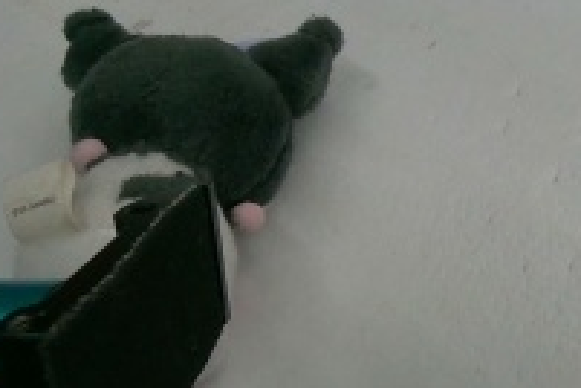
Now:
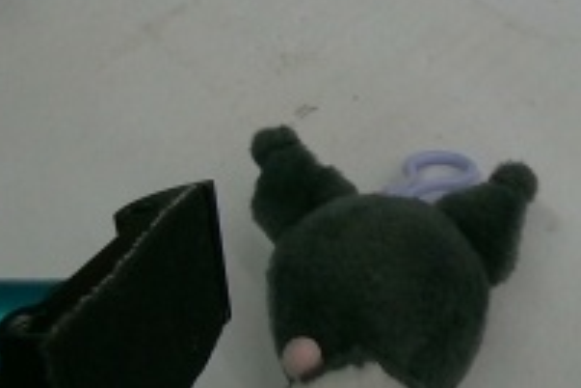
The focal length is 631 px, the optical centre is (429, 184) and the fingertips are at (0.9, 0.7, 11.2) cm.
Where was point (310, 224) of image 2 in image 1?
[104, 58]
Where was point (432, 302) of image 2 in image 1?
[213, 100]
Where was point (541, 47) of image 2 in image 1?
out of view
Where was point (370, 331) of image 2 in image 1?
[153, 127]
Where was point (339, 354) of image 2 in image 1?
[122, 146]
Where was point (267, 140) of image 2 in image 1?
[78, 19]
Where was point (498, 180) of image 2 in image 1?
[303, 31]
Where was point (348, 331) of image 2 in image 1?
[131, 128]
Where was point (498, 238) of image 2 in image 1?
[299, 73]
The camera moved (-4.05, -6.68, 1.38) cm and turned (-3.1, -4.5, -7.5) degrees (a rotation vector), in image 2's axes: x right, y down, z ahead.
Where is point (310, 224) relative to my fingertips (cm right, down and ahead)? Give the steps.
Same point in image 1: (104, 58)
Lens distortion: small
Corrected for the turn = (104, 58) rotated by (3.1, 4.5, 7.5) degrees = (181, -10)
Shift in y = -10 − 224 = -234 px
Pixels from centre = -10 − 184 = -194 px
Depth = (focal length × move down − pixels from centre × move ahead) ÷ shift = (631 × (-6.68) − (-194) × 1.38) ÷ (-234) = (-4215.08 − (-267.72)) ÷ (-234) = -3947.36 ÷ (-234) = 16.9 cm
Right of the camera = (x − centre x) × depth ÷ focal length = (310 − 429) × 16.9 ÷ 631 = -3.2 cm
Down from the camera = (y − centre y) × depth ÷ focal length = (224 − 184) × 16.9 ÷ 631 = 1.1 cm
Offset = (right, down, depth) − fingertips = (-3.2, 1.1, 16.9) − (0.9, 0.7, 11.2) = (-4.1, 0.4, 5.7) cm
If I closed now, would that point be between the fingertips? no
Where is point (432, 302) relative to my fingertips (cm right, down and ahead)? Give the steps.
Same point in image 1: (213, 100)
Lens distortion: small
Corrected for the turn = (213, 100) rotated by (3.1, 4.5, 7.5) degrees = (280, 43)
Shift in y = 43 − 302 = -259 px
Pixels from centre = 43 − 184 = -141 px
Depth = (focal length × move down − pixels from centre × move ahead) ÷ shift = (631 × (-6.68) − (-141) × 1.38) ÷ (-259) = (-4215.08 − (-194.58)) ÷ (-259) = -4020.5 ÷ (-259) = 15.5 cm
Right of the camera = (x − centre x) × depth ÷ focal length = (432 − 429) × 15.5 ÷ 631 = 0.1 cm
Down from the camera = (y − centre y) × depth ÷ focal length = (302 − 184) × 15.5 ÷ 631 = 2.9 cm
Offset = (right, down, depth) − fingertips = (0.1, 2.9, 15.5) − (0.9, 0.7, 11.2) = (-0.8, 2.2, 4.3) cm
If I closed now, would that point be between the fingertips? no
